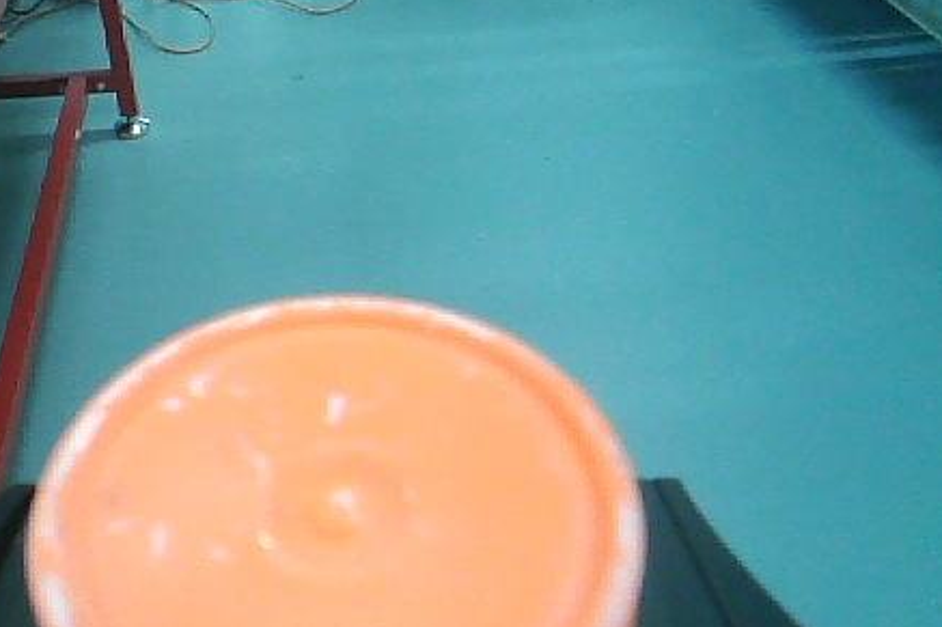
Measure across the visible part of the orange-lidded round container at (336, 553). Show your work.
True size ≈ 4.9 cm
Opposite edges: (26, 553), (643, 553)
Size in pixels = 643 - 26 = 617 px
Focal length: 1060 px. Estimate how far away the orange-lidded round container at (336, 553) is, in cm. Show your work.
Distance = focal length × true size / size in pixels = 1060 × 4.9 / 617 = 8.4 cm
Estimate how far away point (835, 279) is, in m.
1.776
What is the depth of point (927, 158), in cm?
203.4
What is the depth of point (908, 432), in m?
1.528
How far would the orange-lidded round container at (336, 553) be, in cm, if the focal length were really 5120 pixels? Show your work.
Distance = focal length × true size / size in pixels = 5120 × 4.9 / 617 = 40.7 cm
